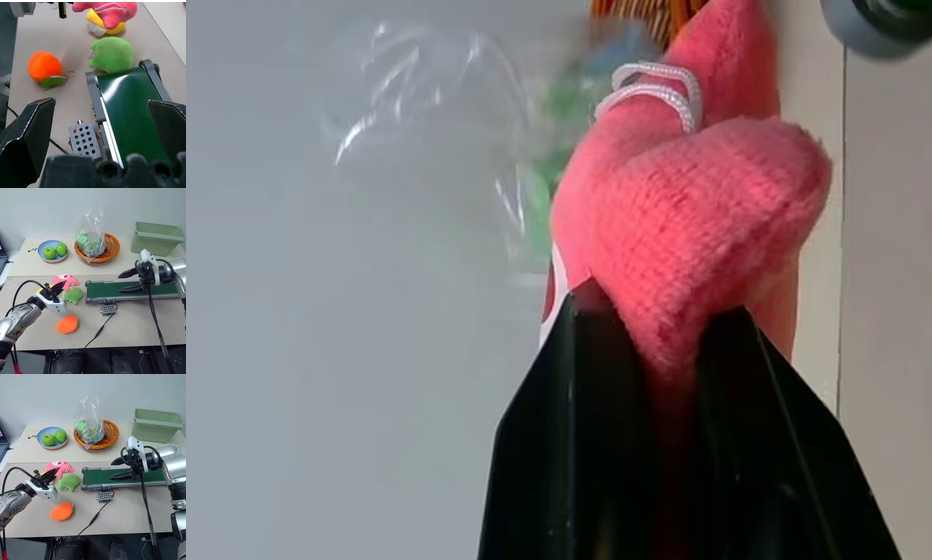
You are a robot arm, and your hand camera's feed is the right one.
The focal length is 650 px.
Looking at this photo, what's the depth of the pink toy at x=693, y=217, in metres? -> 0.066 m
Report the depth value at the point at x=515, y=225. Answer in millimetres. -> 432 mm
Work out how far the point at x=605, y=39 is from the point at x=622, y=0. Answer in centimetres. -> 9.0 cm
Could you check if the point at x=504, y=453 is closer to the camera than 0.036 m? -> no
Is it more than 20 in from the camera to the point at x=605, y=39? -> no
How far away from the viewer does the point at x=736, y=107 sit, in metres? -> 0.110 m
